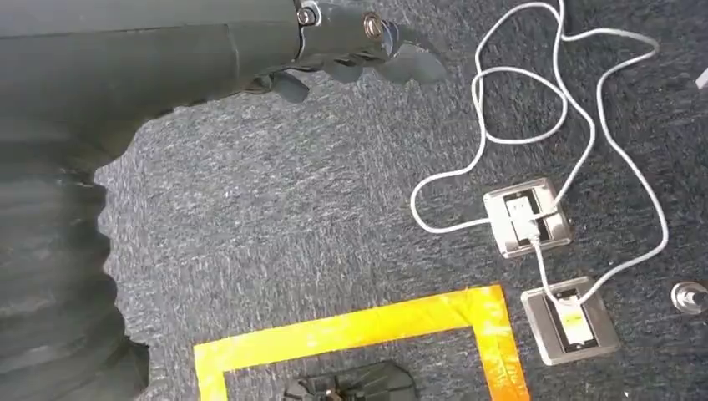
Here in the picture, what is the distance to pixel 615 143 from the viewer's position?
494 millimetres

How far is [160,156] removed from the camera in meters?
0.73

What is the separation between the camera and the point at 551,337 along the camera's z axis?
0.48 meters

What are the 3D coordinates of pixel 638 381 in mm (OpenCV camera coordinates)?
(346, 219, 447)

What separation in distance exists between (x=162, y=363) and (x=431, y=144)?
0.63 metres

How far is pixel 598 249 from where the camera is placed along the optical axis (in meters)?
0.48

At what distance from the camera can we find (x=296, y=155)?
25.11 inches

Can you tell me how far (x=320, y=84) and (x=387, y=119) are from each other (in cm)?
14.6

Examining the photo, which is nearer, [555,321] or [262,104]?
[555,321]

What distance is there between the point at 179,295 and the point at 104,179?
0.32 meters

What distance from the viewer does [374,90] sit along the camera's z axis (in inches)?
24.13

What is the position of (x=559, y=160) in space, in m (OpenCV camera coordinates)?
(0.282, -0.066, 0.512)

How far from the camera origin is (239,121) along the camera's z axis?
2.246 ft

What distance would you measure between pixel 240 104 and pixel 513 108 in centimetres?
48.9

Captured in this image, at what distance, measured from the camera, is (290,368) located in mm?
591

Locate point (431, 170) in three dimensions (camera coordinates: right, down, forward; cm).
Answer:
(10.7, -5.7, 56.5)

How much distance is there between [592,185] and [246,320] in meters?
0.58

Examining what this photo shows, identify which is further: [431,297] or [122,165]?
[122,165]

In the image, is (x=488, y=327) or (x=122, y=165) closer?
(x=488, y=327)

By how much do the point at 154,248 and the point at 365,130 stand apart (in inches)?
18.56

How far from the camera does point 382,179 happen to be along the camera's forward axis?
23.08 inches
